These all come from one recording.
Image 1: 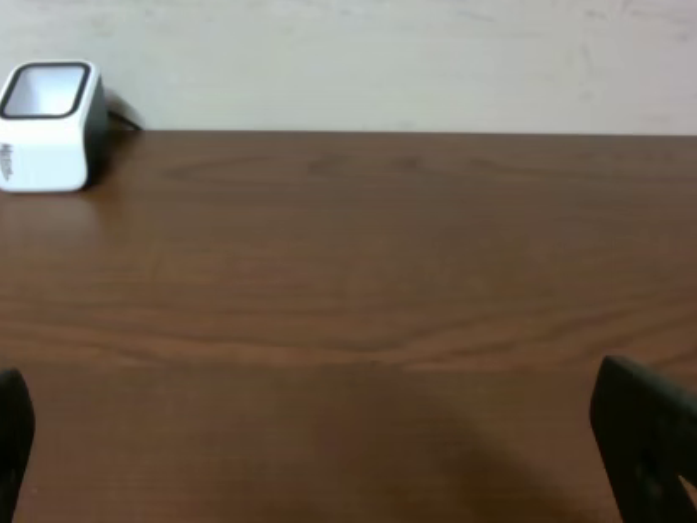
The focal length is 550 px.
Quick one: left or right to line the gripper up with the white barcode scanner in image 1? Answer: Left.
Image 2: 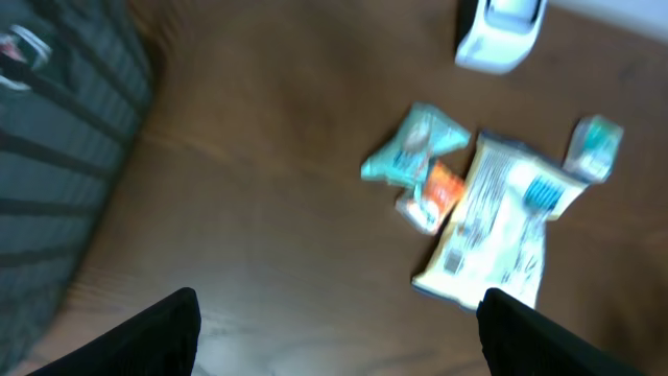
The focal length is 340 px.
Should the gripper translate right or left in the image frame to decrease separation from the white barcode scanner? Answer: Right.
